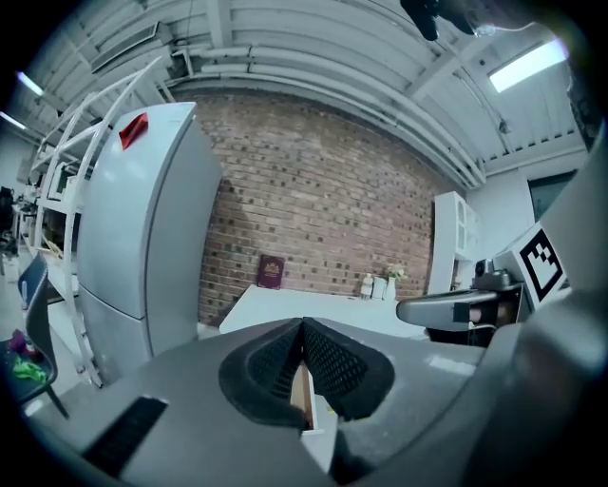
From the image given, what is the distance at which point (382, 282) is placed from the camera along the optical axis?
1051 mm

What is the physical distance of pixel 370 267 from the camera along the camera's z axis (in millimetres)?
1155

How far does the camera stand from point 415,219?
1.290 meters

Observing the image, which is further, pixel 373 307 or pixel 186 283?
pixel 373 307

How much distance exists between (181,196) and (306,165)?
2.922 feet

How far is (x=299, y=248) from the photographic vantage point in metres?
1.034

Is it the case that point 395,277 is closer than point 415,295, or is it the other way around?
point 395,277

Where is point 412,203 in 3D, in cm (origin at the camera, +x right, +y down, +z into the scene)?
(117.9, -44.0, 128.8)

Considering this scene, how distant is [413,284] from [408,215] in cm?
73.5

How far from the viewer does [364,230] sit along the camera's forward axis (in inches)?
45.14

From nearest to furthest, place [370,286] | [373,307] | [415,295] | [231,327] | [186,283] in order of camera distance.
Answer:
[231,327]
[186,283]
[373,307]
[370,286]
[415,295]

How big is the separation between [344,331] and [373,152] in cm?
162.6

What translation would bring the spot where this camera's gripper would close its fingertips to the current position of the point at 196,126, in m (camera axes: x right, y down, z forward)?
(-0.470, -0.562, 0.320)

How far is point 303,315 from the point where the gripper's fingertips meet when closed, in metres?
0.601

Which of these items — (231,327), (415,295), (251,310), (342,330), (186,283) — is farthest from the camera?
(415,295)

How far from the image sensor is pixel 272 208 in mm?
999

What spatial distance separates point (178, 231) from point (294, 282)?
78.2 cm

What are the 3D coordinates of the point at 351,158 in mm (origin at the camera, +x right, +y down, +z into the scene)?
(443, -774, 1144)

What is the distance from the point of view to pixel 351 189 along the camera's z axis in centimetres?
113.3

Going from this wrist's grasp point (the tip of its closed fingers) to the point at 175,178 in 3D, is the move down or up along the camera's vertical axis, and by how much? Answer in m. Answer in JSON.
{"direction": "up", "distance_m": 0.319}

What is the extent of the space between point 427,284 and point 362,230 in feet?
3.546

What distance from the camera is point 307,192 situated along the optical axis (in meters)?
1.053

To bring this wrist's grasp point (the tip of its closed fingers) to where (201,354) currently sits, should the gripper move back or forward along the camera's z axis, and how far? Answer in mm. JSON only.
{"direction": "back", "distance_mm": 59}

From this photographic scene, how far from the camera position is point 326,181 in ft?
3.565

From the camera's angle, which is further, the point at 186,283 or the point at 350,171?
the point at 350,171

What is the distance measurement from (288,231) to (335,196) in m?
0.477

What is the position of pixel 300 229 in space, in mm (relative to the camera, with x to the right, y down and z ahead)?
(-15, -105, 1038)
